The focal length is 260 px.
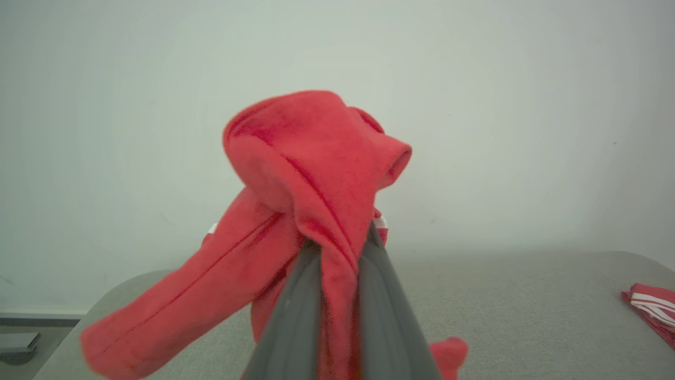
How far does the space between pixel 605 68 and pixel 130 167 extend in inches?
37.26

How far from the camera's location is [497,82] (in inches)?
18.30

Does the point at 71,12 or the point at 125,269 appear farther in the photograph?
the point at 125,269

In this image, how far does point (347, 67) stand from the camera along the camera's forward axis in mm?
438

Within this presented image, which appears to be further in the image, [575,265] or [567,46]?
[575,265]

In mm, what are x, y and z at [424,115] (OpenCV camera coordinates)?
(165, -162, 485)

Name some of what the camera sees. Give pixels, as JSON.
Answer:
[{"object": "red garment", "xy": [310, 211]}]

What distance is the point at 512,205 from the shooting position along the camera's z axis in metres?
0.592

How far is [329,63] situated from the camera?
43.4 cm

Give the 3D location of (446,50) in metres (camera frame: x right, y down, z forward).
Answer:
(0.188, -0.261, 0.436)

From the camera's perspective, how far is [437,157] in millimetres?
525

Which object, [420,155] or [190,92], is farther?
[420,155]

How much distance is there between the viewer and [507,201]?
58.7 centimetres

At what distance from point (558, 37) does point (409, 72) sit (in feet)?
0.906

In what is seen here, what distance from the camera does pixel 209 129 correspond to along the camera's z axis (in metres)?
0.469

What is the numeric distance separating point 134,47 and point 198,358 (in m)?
0.483

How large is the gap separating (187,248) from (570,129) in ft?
2.874

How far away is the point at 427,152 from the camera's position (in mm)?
519
